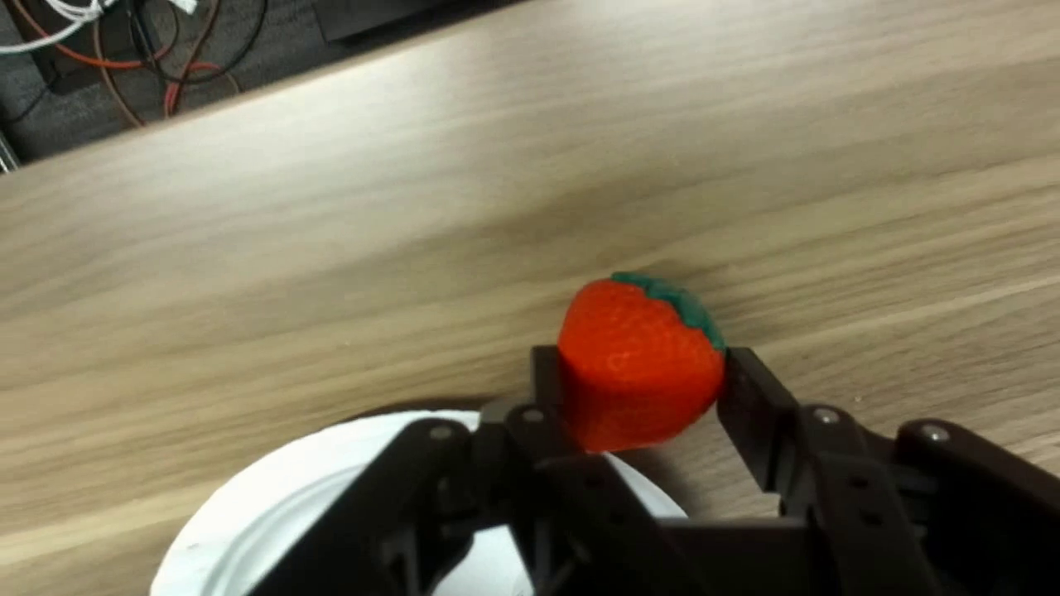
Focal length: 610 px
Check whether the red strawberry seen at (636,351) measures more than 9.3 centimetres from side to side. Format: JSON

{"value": false}

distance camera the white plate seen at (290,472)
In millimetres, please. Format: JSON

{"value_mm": 200}

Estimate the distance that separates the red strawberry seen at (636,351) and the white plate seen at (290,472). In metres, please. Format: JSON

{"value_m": 0.125}

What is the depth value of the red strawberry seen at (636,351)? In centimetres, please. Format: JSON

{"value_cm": 14.9}

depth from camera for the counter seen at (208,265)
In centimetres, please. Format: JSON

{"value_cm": 20.2}

